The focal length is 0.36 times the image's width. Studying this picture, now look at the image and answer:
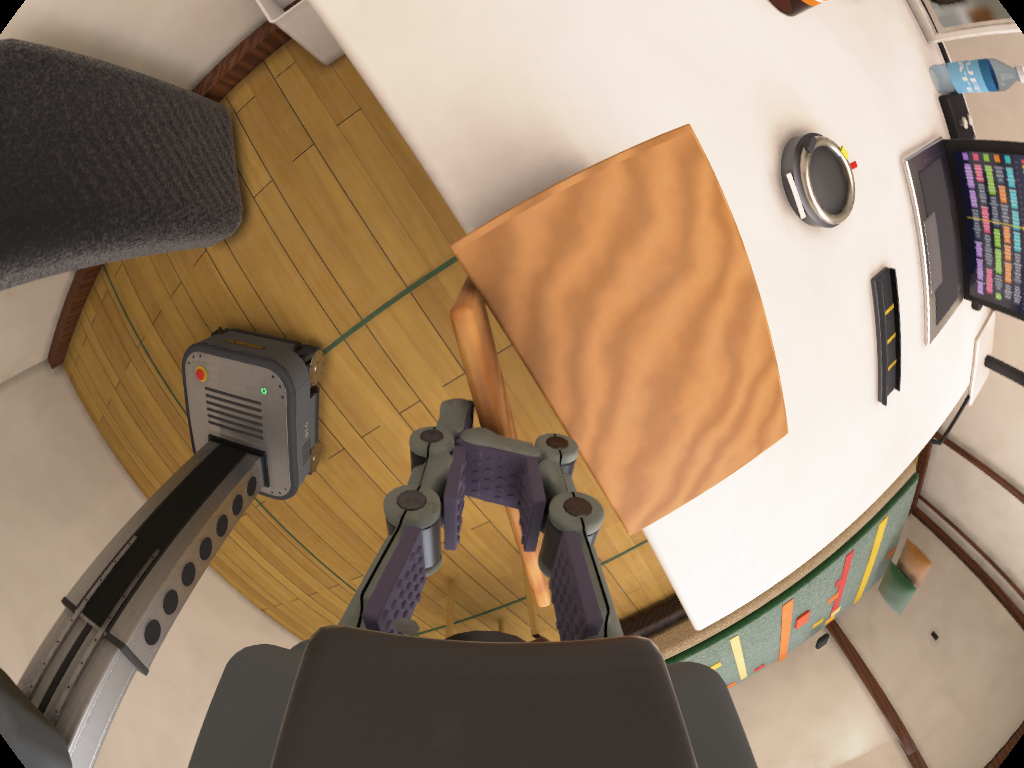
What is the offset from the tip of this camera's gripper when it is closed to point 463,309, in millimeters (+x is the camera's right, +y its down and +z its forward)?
(-4, -47, -21)

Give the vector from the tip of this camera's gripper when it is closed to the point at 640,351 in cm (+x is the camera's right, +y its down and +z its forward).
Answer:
(7.3, -3.9, 3.6)

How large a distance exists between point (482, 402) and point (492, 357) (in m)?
0.050

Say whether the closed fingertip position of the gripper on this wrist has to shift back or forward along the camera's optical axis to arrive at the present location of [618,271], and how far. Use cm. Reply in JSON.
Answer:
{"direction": "forward", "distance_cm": 2.1}

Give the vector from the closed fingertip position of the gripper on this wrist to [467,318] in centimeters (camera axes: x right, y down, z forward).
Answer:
(-0.3, -4.5, -2.1)

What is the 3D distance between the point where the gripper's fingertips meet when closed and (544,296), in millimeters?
71

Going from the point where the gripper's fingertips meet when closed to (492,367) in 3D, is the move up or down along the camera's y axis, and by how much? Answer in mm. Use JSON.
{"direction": "up", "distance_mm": 31}

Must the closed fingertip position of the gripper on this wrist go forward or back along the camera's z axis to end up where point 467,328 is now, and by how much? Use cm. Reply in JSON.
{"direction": "back", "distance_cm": 2.0}

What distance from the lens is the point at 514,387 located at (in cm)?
114.9

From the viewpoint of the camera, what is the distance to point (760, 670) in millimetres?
1814

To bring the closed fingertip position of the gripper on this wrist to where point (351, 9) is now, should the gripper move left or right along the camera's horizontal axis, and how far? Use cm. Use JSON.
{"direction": "left", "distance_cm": 13.9}

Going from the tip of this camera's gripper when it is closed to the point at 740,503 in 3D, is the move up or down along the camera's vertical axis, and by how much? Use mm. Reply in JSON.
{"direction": "down", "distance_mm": 144}

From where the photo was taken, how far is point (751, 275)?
162 mm

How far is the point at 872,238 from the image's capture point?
1.011 feet

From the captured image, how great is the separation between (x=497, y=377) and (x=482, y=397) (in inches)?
2.02

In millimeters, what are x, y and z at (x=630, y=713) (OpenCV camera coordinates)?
(9, 25, 19)

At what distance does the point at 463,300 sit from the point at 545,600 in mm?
153

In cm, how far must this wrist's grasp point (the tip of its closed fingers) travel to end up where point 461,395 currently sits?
101.8

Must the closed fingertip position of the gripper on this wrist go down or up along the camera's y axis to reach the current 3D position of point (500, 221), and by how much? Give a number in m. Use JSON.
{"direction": "up", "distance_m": 0.092}

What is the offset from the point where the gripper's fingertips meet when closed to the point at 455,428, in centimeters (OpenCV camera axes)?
(-0.8, -0.9, -1.2)
